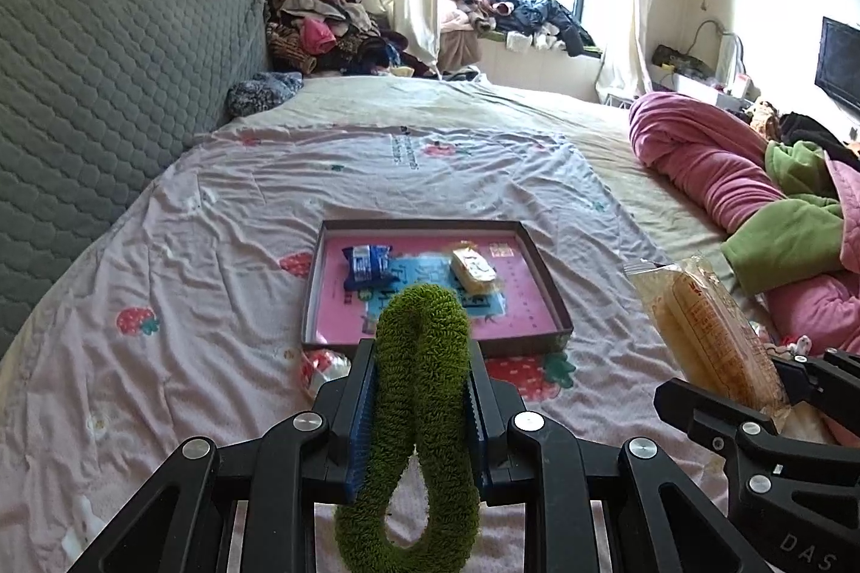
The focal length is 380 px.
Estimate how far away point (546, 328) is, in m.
0.434
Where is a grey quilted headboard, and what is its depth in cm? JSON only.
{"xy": [143, 65], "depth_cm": 63.8}
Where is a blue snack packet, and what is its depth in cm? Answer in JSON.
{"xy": [369, 262], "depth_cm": 47.7}
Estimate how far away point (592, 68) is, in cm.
261.4
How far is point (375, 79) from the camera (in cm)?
152.9
